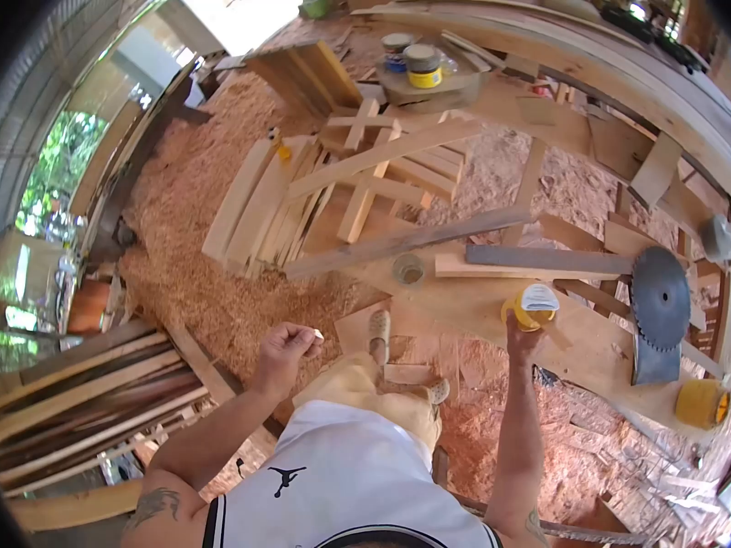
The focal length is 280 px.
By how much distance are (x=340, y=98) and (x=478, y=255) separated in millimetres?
668

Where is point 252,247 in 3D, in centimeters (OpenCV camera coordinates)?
(-54.6, -13.1, 128.7)

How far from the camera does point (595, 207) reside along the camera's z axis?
50.66 inches

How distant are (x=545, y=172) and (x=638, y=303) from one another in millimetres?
1186

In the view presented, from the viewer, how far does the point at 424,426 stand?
663 mm

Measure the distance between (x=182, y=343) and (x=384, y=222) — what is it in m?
1.815

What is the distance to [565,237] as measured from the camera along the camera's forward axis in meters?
0.640

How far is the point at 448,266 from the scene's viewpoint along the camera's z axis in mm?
679

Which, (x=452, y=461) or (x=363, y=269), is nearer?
(x=363, y=269)

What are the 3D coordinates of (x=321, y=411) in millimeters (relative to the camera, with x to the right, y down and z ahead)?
(-103, 310, 579)

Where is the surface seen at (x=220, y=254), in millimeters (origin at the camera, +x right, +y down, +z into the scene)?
(-756, -111, 1330)

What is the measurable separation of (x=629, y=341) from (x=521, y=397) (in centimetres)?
45.2

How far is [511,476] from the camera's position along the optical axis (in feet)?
1.073

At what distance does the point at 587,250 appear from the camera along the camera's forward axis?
611 mm

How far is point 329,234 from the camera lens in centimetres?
81.7

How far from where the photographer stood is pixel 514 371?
50.4 cm

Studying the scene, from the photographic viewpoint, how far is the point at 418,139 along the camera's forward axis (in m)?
0.709

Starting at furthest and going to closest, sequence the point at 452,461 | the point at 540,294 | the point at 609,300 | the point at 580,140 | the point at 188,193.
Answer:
1. the point at 188,193
2. the point at 452,461
3. the point at 580,140
4. the point at 609,300
5. the point at 540,294

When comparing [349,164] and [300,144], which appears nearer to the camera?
[349,164]

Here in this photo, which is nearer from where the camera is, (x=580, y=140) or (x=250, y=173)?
(x=580, y=140)

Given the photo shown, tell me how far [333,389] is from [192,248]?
5.967 ft

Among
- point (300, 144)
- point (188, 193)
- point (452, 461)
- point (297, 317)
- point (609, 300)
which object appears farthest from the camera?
point (188, 193)

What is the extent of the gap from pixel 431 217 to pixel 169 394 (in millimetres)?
2138
